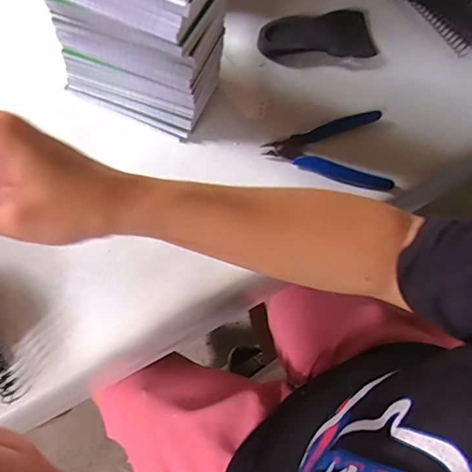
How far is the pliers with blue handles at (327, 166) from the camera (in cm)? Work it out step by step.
Endpoints: (263, 145), (395, 186)
Real span ≈ 13.1 cm
Span in pixels = √((395 − 263)² + (186 − 145)²) = 138 px
Focal length ≈ 460 px
Depth = focal length × real span / span in pixels = 460 × 13.1 / 138 = 43.7 cm
